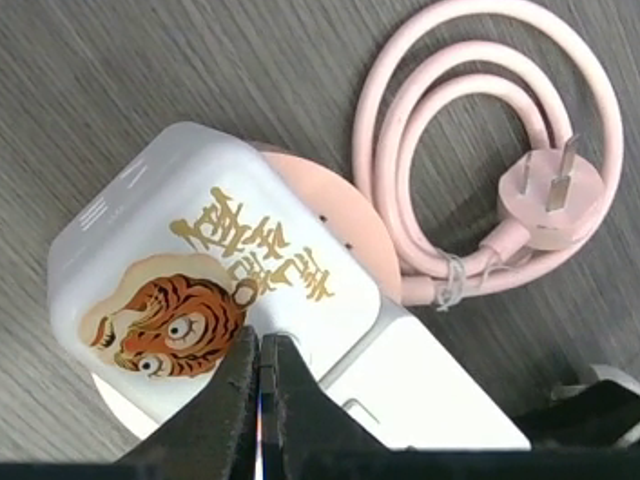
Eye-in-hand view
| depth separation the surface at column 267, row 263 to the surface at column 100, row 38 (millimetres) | 53 |
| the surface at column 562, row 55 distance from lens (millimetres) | 286 |
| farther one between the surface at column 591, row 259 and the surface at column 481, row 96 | surface at column 591, row 259 |
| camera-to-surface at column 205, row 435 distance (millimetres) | 91 |
